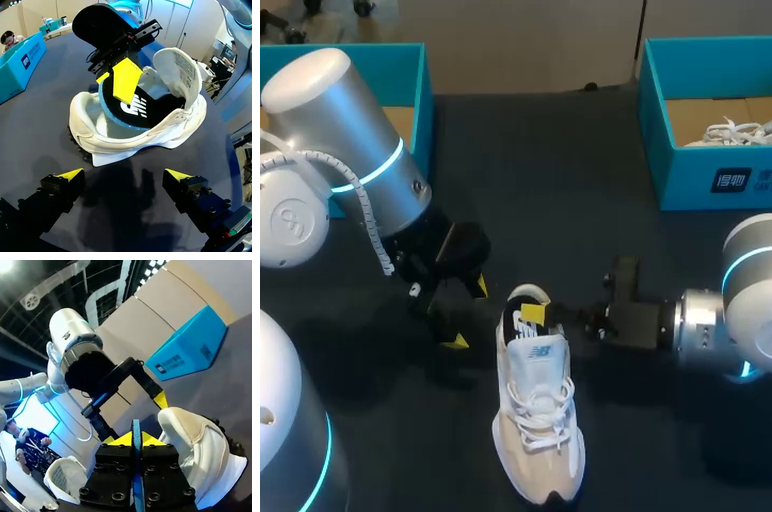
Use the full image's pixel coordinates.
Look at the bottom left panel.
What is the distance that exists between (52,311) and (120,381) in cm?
530.4

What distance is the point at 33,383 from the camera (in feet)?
1.630

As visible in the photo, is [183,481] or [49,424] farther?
[49,424]

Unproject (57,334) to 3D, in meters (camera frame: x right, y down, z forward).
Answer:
(-0.159, -0.115, 0.232)

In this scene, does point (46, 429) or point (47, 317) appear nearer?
point (46, 429)

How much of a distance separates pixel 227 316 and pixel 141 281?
464.5 cm

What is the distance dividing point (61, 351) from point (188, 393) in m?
0.346

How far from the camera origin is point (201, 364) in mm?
336

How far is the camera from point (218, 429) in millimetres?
84

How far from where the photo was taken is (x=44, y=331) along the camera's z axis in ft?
13.353

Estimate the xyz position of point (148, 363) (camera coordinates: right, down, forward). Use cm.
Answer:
(11.3, -11.7, 62.4)

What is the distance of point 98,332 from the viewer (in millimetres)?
1920

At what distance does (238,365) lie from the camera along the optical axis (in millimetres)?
197

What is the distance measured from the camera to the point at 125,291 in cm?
471.7

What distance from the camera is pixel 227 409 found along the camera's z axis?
163 millimetres

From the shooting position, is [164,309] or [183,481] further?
[164,309]

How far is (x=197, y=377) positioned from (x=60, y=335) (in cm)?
40.4
